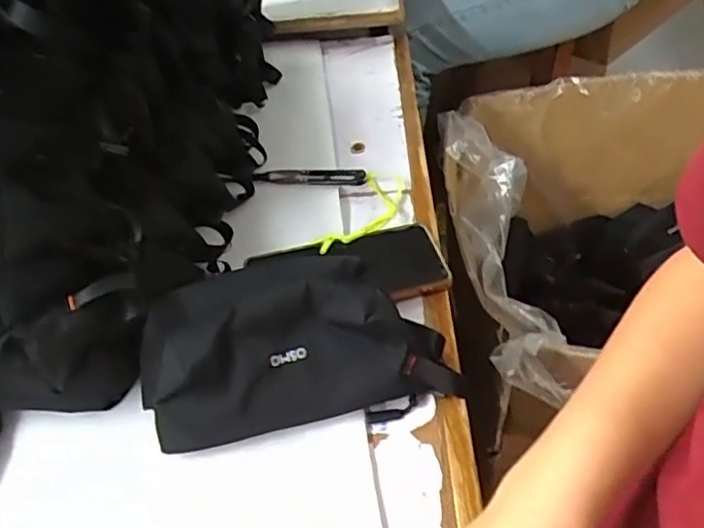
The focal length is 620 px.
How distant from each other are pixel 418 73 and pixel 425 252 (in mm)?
627

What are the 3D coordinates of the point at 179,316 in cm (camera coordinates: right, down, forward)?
(-12.4, 3.8, 44.7)

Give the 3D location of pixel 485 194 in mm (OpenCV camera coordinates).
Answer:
(173, -90, 807)

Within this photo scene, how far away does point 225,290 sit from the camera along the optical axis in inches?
17.60

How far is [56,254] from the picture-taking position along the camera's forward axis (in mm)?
402

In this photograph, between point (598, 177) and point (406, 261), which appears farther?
point (598, 177)

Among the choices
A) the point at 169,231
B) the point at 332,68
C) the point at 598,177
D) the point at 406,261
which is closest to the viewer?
the point at 169,231

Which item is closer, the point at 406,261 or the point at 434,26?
the point at 406,261

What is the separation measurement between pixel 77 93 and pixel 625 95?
90.9 centimetres

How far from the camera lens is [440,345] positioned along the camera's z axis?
18.40 inches

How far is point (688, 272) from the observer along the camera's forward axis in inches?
14.16

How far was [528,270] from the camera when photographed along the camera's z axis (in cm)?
125.0

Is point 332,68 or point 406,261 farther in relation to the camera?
point 332,68

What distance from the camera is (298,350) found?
432mm

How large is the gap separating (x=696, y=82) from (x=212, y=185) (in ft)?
2.86

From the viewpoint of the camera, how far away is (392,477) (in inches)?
16.23

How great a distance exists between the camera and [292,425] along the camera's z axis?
0.43 meters

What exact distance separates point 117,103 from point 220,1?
0.23 meters

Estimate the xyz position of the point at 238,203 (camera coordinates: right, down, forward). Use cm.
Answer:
(-10.9, -5.8, 60.0)

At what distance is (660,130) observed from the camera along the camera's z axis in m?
1.10

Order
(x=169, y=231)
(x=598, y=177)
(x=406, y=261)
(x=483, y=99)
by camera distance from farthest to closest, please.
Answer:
(x=598, y=177) → (x=483, y=99) → (x=406, y=261) → (x=169, y=231)

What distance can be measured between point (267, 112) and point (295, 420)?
1.413 ft

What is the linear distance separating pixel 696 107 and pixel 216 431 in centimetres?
102.2
